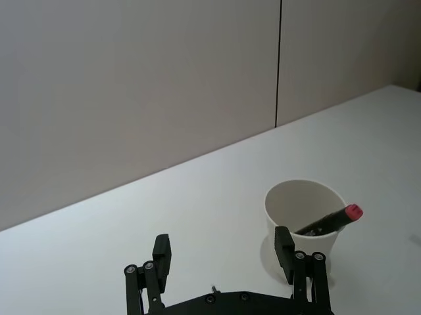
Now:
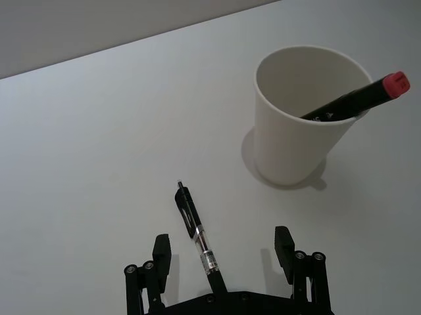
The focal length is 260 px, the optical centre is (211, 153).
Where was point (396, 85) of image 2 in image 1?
[353, 212]
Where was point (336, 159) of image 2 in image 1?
[340, 257]
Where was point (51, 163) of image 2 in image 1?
[107, 276]
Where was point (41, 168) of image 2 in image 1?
[99, 281]
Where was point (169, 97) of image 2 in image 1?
[197, 213]
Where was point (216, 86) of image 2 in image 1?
[234, 201]
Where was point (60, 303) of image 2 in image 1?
out of view
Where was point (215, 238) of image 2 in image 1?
out of view
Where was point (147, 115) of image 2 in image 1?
[181, 229]
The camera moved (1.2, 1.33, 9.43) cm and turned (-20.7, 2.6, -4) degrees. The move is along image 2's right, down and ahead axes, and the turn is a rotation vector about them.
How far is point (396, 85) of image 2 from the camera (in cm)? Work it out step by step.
Match in image 1: (353, 212)
Lens distortion: small
Without the rotation = (353, 212) rotated by (20.7, -2.6, 4) degrees = (334, 126)
Disparity in x = 334 - 396 = -62 px
Pixels from centre = 334 - 211 = 123 px
Depth = (focal length * move right - pixels from centre * move ahead) / disparity = (260 * 1.2 - 123 * 9.43) / (-62) = (312 - 1159.89) / (-62) = -847.89 / (-62) = 13.7 cm
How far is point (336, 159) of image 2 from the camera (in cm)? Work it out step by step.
Match in image 1: (340, 257)
Lens distortion: small
Without the rotation = (340, 257) rotated by (20.7, -2.6, 4) degrees = (313, 164)
Disparity in x = 313 - 336 = -23 px
Pixels from centre = 313 - 211 = 102 px
Depth = (focal length * move right - pixels from centre * move ahead) / disparity = (260 * 1.2 - 102 * 9.43) / (-23) = (312 - 961.86) / (-23) = -649.86 / (-23) = 28.3 cm
